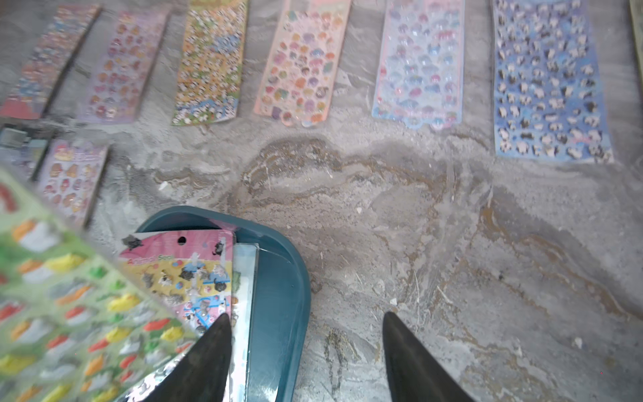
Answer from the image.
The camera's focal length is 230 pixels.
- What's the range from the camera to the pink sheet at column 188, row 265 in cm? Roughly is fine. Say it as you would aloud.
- twenty-two centimetres
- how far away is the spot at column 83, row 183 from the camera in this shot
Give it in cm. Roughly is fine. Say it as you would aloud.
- thirty-one centimetres
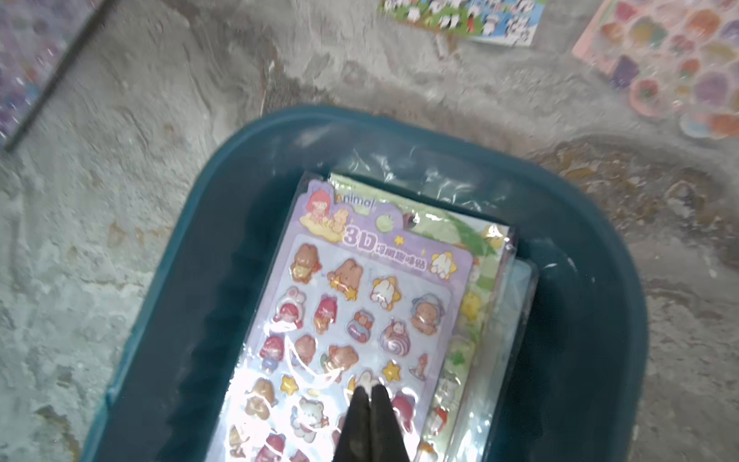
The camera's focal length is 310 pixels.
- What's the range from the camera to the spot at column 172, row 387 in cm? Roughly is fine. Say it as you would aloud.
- fourteen centimetres
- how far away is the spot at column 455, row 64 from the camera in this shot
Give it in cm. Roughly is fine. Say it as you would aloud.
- nineteen centimetres
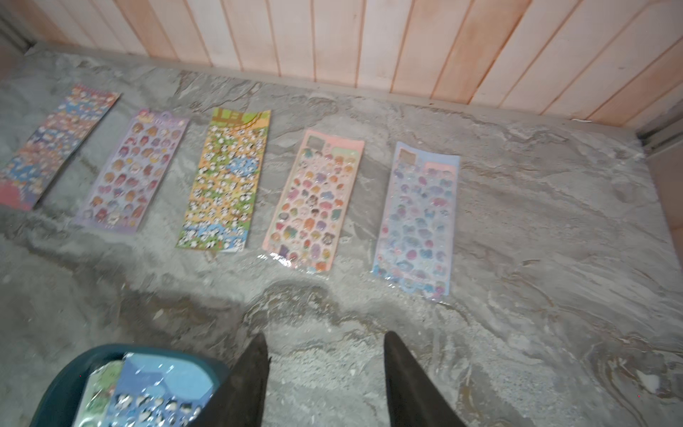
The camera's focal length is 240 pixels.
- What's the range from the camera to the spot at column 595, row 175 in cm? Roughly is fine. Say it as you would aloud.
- thirty-four centimetres
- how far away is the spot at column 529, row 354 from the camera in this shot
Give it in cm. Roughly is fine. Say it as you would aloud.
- twenty-six centimetres
